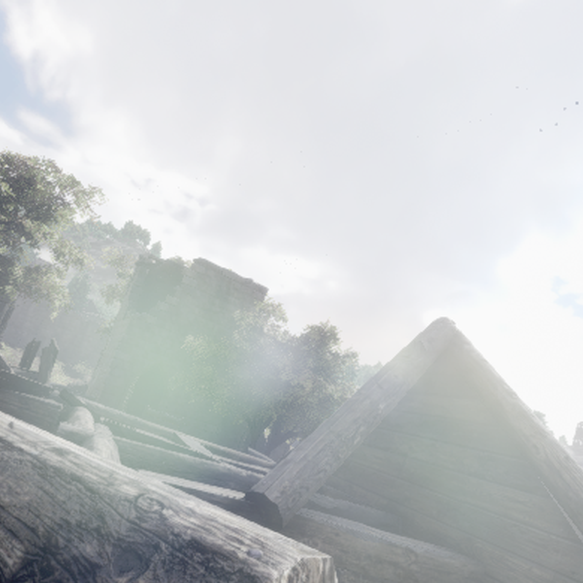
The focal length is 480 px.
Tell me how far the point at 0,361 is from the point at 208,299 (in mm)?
18144

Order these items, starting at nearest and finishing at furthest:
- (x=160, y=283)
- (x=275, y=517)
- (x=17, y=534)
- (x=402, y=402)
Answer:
(x=17, y=534), (x=275, y=517), (x=402, y=402), (x=160, y=283)

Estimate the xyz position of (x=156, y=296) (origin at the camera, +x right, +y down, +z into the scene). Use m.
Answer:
(-7.92, 0.59, 29.81)

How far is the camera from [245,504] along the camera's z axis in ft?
13.5

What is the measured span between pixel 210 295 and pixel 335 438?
21289 millimetres

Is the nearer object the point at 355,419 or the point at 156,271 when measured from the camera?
the point at 355,419

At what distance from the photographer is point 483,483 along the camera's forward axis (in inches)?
224

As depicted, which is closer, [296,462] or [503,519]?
[296,462]

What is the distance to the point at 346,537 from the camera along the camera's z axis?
4425 mm

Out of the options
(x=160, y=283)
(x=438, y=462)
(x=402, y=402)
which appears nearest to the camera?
(x=438, y=462)

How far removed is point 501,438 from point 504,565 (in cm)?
153

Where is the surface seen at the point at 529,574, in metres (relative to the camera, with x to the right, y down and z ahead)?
(2.57, 3.06, 4.58)

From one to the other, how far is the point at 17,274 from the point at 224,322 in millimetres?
10326

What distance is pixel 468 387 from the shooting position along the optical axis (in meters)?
6.75

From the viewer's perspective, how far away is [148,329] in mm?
23933

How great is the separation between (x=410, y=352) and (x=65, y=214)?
1393cm

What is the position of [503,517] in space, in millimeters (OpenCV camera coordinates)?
(2531, 2721, 5199)

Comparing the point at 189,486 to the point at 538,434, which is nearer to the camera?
the point at 189,486

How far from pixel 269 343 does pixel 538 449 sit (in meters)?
13.3

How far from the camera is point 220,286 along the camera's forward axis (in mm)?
25821

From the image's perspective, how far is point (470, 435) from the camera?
627cm

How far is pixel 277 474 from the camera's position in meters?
4.24

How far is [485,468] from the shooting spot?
5777 mm
